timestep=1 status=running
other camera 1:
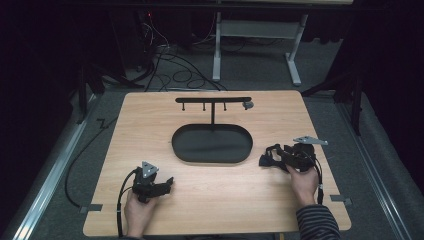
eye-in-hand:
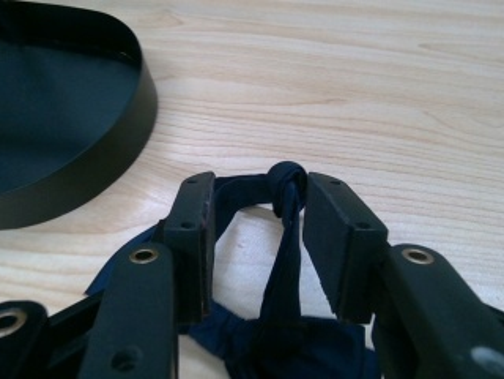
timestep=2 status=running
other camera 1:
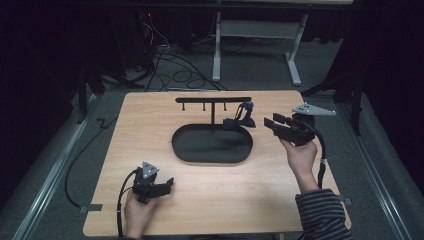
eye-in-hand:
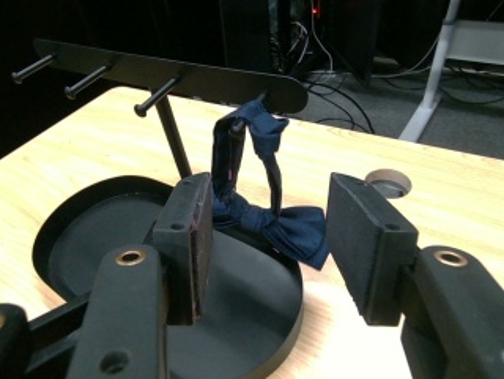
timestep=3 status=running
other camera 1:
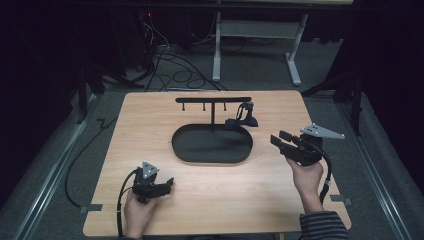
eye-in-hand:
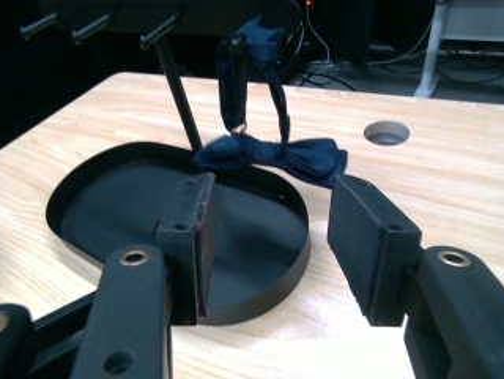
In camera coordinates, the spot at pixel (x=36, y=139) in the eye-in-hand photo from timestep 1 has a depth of 20.2 cm.
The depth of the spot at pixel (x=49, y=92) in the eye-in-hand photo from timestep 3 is 117.4 cm.
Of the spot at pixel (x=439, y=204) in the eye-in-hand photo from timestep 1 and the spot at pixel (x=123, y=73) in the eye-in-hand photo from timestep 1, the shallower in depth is the spot at pixel (x=439, y=204) in the eye-in-hand photo from timestep 1.
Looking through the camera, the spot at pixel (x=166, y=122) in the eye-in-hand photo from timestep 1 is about 20.6 cm away.
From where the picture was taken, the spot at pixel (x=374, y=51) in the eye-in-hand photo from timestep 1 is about 23.0 cm away.
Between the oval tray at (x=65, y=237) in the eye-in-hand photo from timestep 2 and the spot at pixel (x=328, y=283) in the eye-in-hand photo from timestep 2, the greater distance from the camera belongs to the oval tray at (x=65, y=237) in the eye-in-hand photo from timestep 2.
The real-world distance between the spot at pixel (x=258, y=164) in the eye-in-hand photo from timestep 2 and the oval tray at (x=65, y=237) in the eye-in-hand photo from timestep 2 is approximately 24.5 cm.
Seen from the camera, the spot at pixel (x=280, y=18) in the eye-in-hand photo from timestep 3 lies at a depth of 21.1 cm.
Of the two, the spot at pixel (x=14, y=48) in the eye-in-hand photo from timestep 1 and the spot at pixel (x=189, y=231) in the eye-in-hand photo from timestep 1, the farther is the spot at pixel (x=14, y=48) in the eye-in-hand photo from timestep 1.
